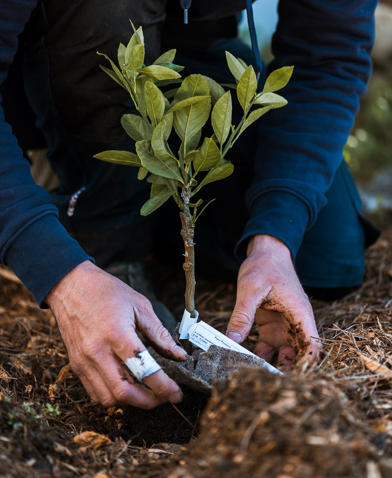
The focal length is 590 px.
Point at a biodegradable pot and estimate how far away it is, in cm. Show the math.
Location: (205, 365)
Opposite edges: (161, 366), (264, 364)
Size in pixels = √((264 - 161)² + (366 - 364)²) = 103 px
True size ≈ 10.7 cm
Distance from the camera = focal length · true size / size in pixels = 590 · 10.7 / 103 = 61.3 cm
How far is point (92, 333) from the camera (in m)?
0.574
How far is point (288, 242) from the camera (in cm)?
75.1
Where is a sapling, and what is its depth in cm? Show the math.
Location: (187, 127)
Opposite edges: (175, 51), (190, 314)
Size in pixels = √((190 - 175)² + (314 - 51)²) = 263 px
True size ≈ 27.1 cm
Distance from the camera = focal length · true size / size in pixels = 590 · 27.1 / 263 = 60.8 cm
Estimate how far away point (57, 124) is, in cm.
80.8
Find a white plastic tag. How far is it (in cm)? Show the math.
Location: (219, 340)
Opposite edges: (188, 328), (282, 373)
Size in pixels = √((282 - 188)² + (373 - 328)²) = 104 px
True size ≈ 11.1 cm
Distance from the camera = focal length · true size / size in pixels = 590 · 11.1 / 104 = 63.0 cm
